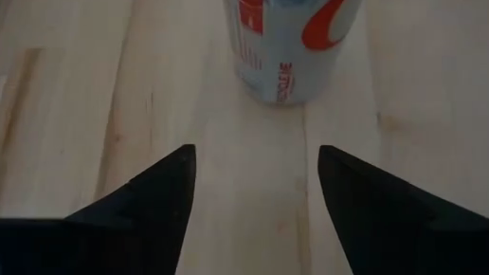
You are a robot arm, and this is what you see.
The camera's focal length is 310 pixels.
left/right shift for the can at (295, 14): 0.014 m right
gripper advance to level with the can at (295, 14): 0.027 m
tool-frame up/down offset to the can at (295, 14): 0.048 m up
